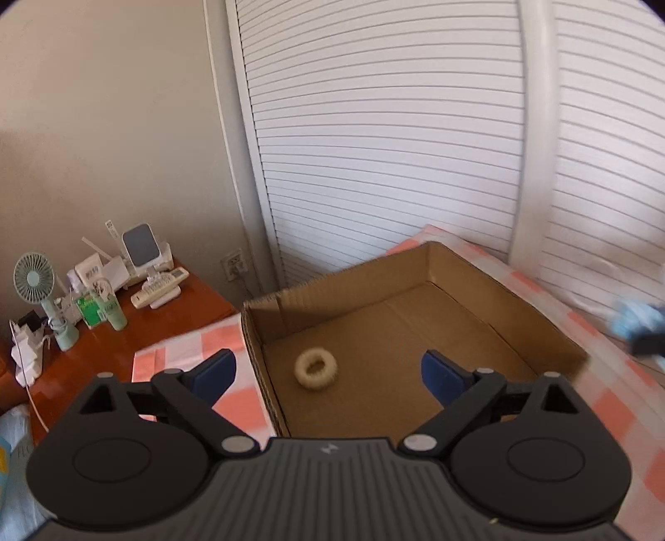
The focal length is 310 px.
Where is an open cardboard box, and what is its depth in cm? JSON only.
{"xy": [457, 266], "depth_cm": 34.9}
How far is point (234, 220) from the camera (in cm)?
94.3
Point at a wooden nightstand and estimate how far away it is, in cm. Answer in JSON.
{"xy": [125, 337], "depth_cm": 48.4}
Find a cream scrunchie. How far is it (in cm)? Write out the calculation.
Position in the image: (316, 368)
Edges: (297, 381), (334, 356)
Apparent size = sqrt((334 - 297)**2 + (381 - 356)**2) = 45 px
Actual size ~ 4.4 cm
Distance from the camera = focal length * actual size / apparent size = 310 * 4.4 / 45 = 30.3 cm
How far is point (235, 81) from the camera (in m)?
0.74
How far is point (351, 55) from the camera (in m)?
0.48
